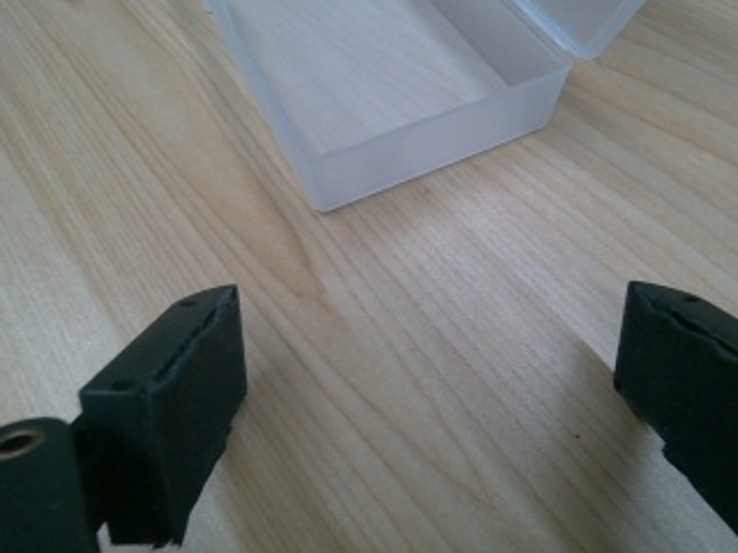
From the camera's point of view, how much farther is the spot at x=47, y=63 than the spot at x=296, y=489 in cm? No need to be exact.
6 centimetres more distance.
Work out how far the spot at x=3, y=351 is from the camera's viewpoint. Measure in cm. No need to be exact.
Close to 11 centimetres.
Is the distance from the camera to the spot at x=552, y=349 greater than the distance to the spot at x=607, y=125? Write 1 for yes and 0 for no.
0
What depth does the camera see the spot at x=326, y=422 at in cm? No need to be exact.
I'd say 10 centimetres.
